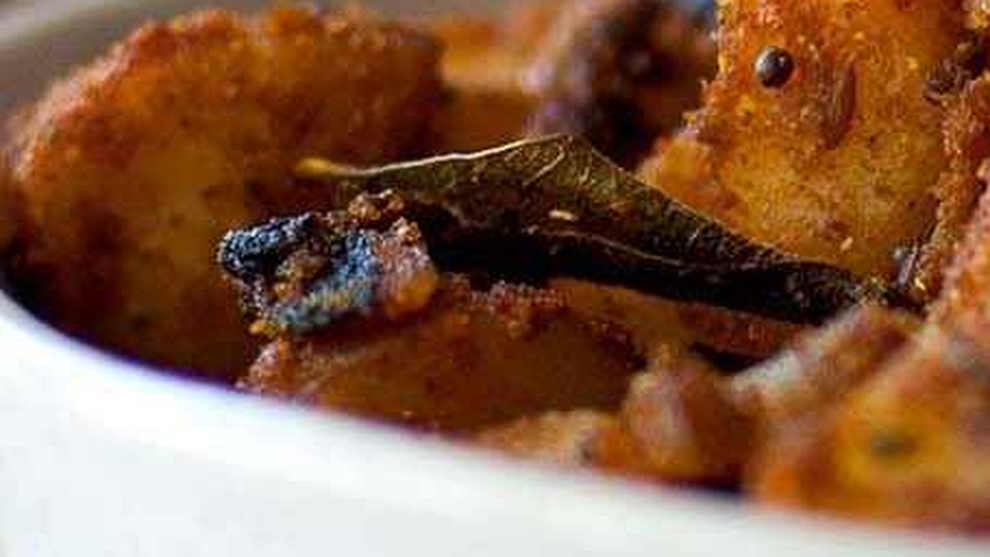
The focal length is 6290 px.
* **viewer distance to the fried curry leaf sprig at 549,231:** 35 centimetres
